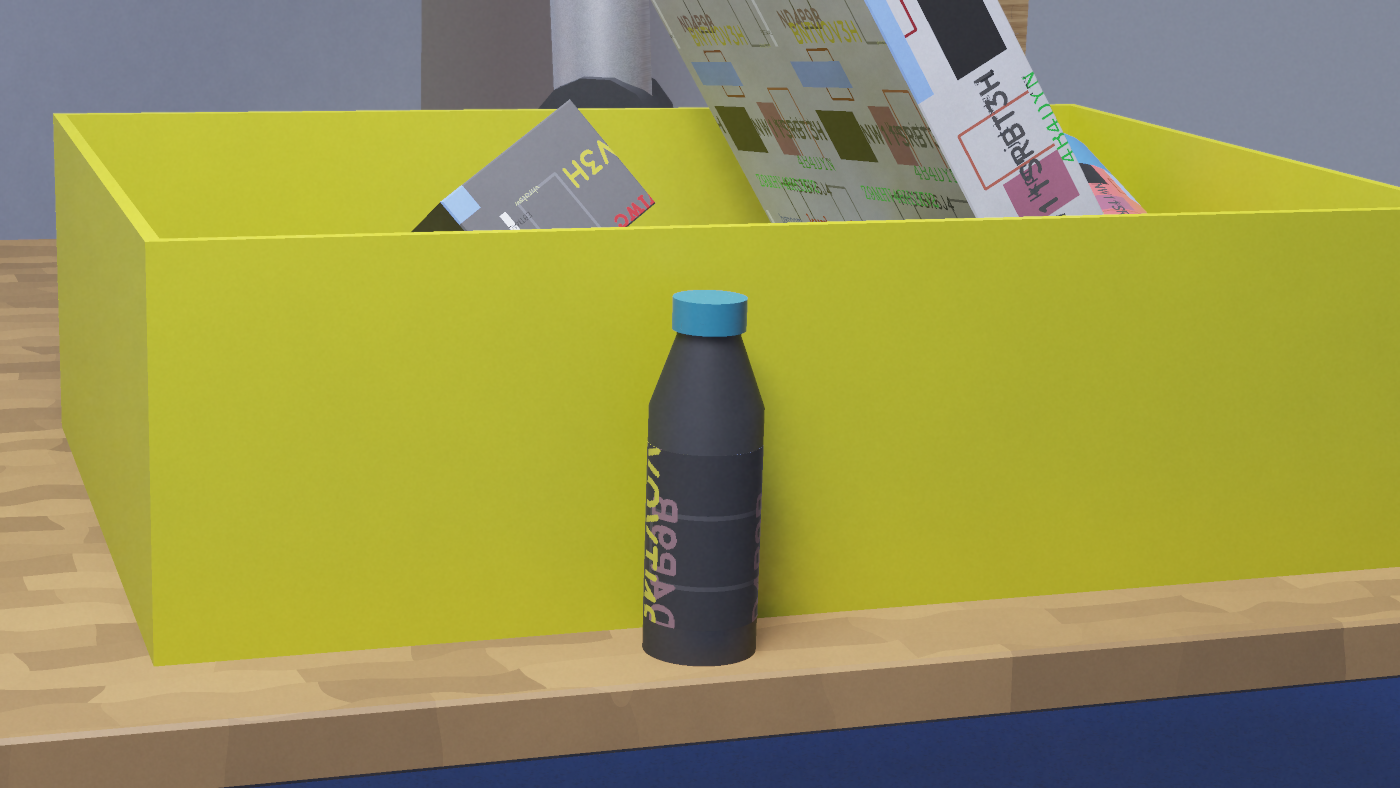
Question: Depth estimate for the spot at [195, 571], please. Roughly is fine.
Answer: Maybe 39 inches.

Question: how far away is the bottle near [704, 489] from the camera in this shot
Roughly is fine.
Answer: Somewhere near 39 inches.

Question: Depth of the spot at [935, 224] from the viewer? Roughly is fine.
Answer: Roughly 41 inches.

